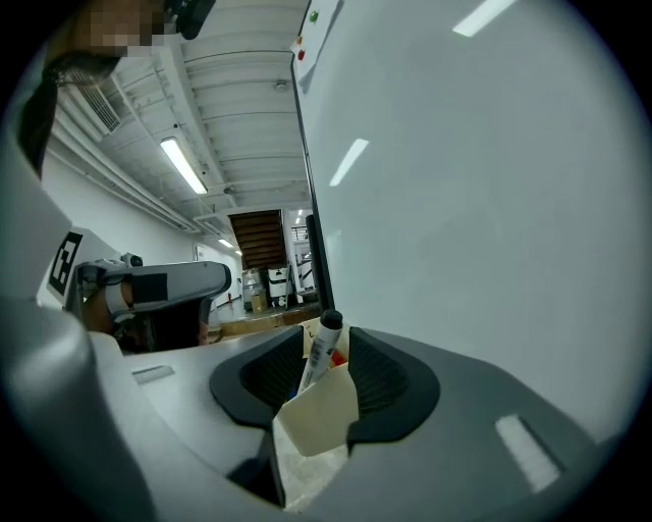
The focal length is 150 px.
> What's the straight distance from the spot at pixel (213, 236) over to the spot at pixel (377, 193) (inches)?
196.3 in
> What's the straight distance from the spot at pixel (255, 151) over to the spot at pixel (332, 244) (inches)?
97.4 in
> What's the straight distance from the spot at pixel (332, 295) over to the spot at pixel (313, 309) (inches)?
117.5 in
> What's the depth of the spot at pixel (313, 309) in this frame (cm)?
303.5 cm
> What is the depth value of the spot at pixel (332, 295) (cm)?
23.2 cm
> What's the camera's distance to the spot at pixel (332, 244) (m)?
0.208 m
